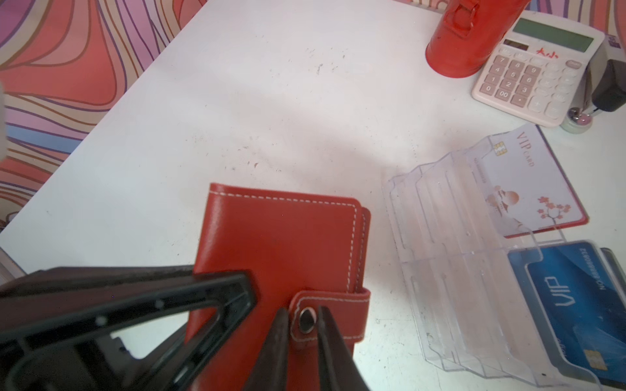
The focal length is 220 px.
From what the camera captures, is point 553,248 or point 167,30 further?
point 167,30

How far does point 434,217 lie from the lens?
9.79 inches

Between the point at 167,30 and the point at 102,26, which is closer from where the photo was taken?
the point at 102,26

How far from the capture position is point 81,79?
387 mm

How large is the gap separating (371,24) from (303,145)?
0.896 ft

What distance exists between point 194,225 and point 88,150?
247mm

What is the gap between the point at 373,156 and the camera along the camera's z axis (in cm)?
32.5

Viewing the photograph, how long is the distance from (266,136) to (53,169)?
404 millimetres

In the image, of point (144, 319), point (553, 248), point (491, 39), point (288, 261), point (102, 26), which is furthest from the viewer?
point (102, 26)

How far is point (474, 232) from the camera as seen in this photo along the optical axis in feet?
0.732

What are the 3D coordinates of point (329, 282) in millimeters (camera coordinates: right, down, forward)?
(13, 38, 101)

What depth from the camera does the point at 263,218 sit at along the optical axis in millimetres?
92

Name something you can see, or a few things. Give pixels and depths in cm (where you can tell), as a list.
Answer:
- wallet (277, 236): 9.4 cm
- holder (440, 270)

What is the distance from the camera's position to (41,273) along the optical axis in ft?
0.279

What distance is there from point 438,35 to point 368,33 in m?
0.120

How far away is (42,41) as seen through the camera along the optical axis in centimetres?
33.3

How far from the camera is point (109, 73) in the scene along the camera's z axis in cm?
41.9

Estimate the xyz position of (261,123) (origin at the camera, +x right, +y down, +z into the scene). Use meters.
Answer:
(-0.063, -0.111, 0.362)
